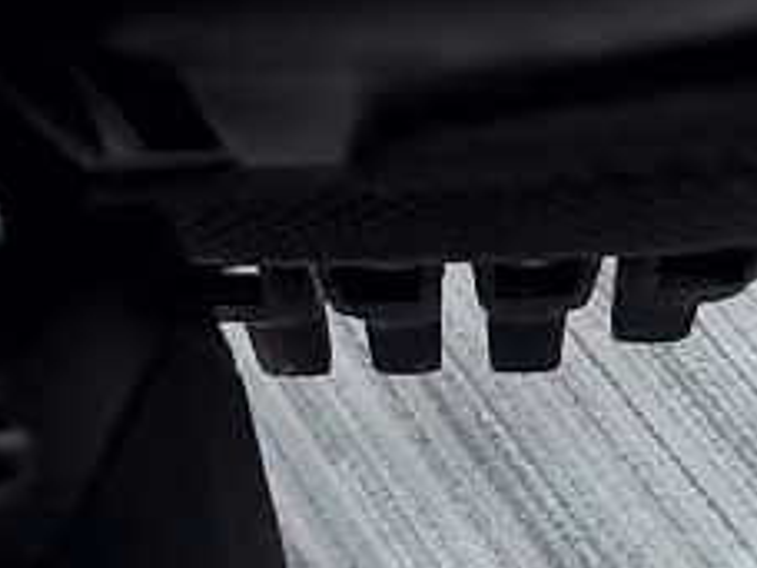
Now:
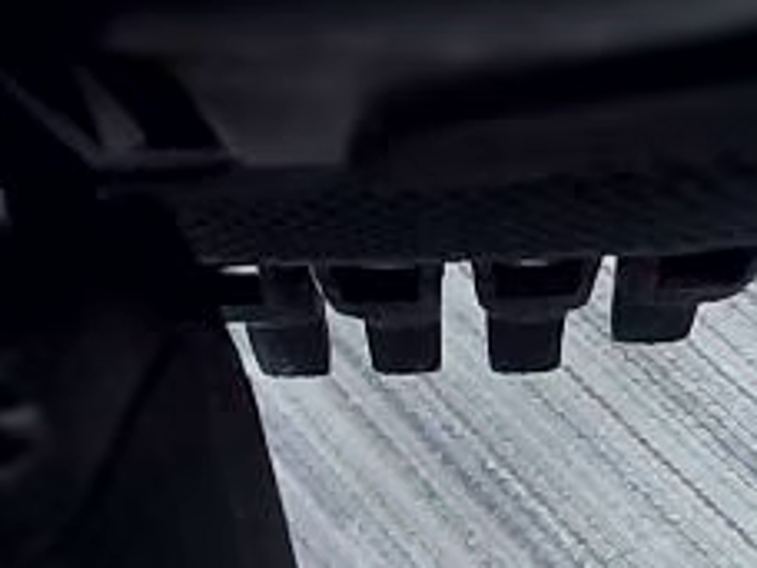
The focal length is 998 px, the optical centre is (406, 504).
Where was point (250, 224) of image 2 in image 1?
on the gripper
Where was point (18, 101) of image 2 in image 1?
on the gripper
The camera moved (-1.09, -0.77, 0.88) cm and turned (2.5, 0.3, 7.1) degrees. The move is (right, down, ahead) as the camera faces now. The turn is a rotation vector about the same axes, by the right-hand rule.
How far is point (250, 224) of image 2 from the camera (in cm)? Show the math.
Match in image 1: it moves with the camera, so can't triangulate
Depth ≈ 6.5 cm
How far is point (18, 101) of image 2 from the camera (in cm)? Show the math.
Match in image 1: it moves with the camera, so can't triangulate
Depth ≈ 5.2 cm
